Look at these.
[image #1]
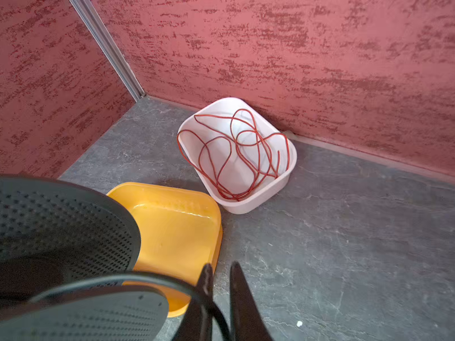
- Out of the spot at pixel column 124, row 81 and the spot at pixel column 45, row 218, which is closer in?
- Closer: the spot at pixel column 45, row 218
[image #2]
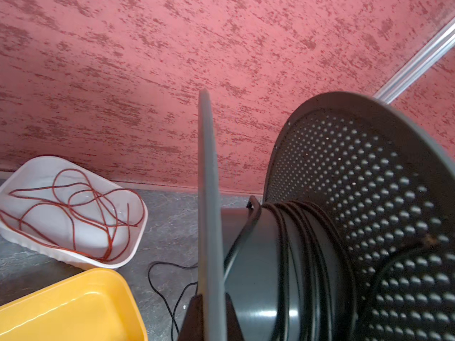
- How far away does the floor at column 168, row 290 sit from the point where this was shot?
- It's about 50.3 centimetres away.
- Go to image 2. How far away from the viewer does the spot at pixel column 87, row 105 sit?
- 42.3 centimetres or so.
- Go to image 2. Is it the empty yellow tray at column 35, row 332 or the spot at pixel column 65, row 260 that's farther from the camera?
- The spot at pixel column 65, row 260, by depth.
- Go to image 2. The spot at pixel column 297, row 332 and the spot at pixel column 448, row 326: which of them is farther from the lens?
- the spot at pixel column 297, row 332
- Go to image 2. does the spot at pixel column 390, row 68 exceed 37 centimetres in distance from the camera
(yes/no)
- Yes.
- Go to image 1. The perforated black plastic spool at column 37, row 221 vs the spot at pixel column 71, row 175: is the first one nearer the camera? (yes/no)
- Yes.
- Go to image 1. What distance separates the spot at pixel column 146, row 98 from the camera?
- It's about 64.7 centimetres away.
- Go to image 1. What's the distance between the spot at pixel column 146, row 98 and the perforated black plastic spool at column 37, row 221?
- I get 62.7 centimetres.
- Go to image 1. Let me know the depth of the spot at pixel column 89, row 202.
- Around 11.9 centimetres.
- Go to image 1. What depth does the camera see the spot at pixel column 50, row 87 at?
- 49.6 centimetres or so.
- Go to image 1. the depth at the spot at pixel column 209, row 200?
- Maybe 31.0 centimetres.
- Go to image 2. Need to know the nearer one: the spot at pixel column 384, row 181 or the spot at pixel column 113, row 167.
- That would be the spot at pixel column 384, row 181.
